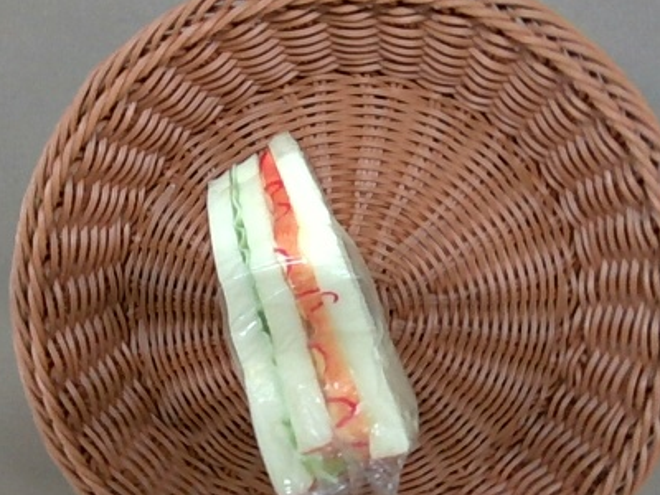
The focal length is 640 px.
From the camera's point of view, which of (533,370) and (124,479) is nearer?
(124,479)

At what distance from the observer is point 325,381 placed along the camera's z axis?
20.9 cm

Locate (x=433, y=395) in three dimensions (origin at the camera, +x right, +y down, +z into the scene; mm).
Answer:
(52, 74, 316)

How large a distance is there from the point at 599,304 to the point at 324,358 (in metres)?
0.153

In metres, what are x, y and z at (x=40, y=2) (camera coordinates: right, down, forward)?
(-0.136, -0.115, 0.309)

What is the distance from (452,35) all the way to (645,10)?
10.7 cm

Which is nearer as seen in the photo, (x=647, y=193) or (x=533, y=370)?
(x=647, y=193)

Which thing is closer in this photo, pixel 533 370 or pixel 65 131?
pixel 65 131

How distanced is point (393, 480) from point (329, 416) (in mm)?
29

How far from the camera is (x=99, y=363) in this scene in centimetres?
29.9

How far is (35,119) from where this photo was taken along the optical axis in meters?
0.315

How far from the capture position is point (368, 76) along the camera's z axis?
299 millimetres

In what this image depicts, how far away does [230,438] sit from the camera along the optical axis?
1.040ft

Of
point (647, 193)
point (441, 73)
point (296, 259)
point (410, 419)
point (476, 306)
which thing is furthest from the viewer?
point (476, 306)

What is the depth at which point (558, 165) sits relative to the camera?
0.956 feet

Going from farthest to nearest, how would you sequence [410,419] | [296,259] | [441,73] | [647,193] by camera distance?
1. [441,73]
2. [647,193]
3. [296,259]
4. [410,419]

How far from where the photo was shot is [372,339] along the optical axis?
22.0cm

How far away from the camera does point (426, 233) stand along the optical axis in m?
0.304

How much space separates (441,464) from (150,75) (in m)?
0.229

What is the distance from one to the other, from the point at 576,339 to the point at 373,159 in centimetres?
13.1

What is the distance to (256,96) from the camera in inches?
11.87

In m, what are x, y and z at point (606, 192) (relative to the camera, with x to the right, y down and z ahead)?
(0.118, -0.023, 0.279)

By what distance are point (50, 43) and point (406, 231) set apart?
0.192 m
